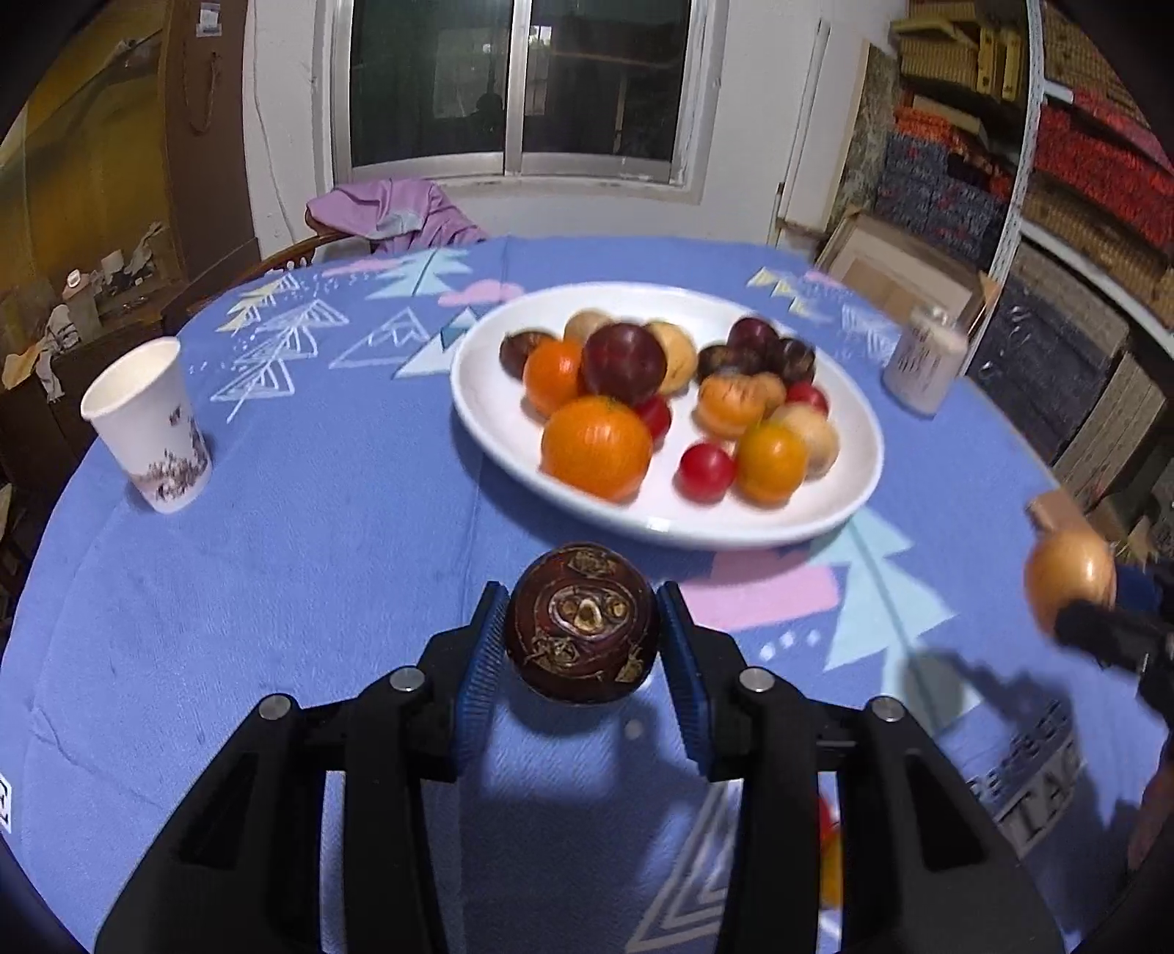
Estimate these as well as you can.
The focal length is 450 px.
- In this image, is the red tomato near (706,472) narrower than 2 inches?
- Yep.
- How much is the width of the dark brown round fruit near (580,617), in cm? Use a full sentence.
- The physical width of the dark brown round fruit near (580,617) comes out to 3.8 centimeters.
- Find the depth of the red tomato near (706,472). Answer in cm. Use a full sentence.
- The red tomato near (706,472) is at a depth of 19.9 centimeters.
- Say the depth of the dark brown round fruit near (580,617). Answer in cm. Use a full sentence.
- The dark brown round fruit near (580,617) is at a depth of 10.3 centimeters.
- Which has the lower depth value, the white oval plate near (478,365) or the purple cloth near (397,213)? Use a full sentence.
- When the white oval plate near (478,365) and the purple cloth near (397,213) are compared by distance to the camera, the closer is the white oval plate.
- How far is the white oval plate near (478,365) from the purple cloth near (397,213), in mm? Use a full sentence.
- As the crow flies, the white oval plate near (478,365) to the purple cloth near (397,213) is 865 millimeters.
